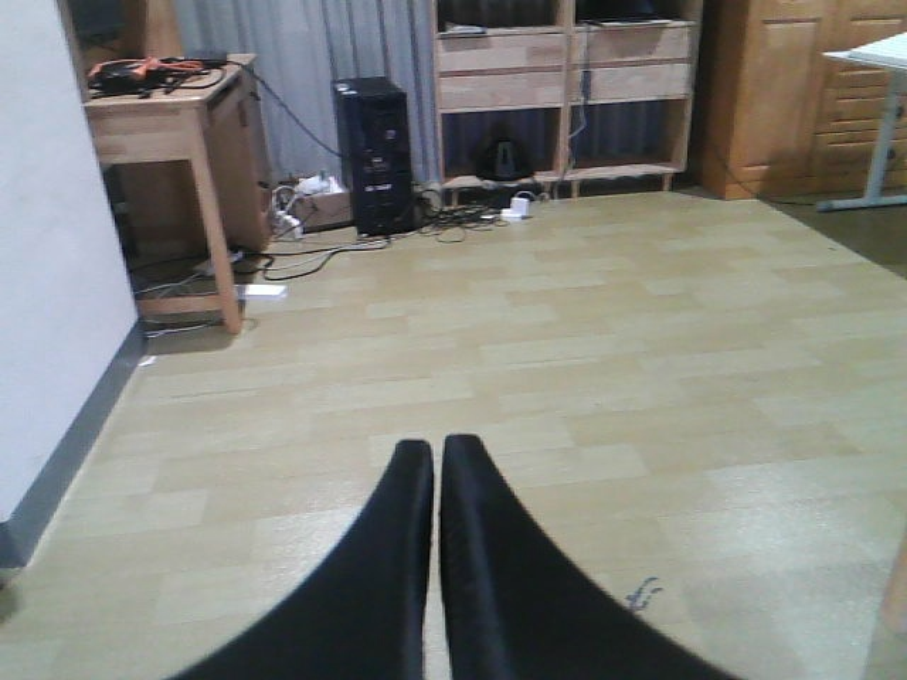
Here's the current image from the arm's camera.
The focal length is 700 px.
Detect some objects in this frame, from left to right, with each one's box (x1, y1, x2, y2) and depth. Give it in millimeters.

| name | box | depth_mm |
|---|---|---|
| wooden desk | [85, 65, 269, 333] | 1937 |
| gray curtain | [176, 0, 439, 181] | 3340 |
| black computer tower | [332, 76, 414, 235] | 2802 |
| black cable | [418, 188, 500, 244] | 3194 |
| wooden shelf unit | [432, 0, 703, 196] | 3119 |
| white power adapter | [510, 197, 530, 218] | 3157 |
| wooden cabinet | [693, 0, 907, 198] | 3144 |

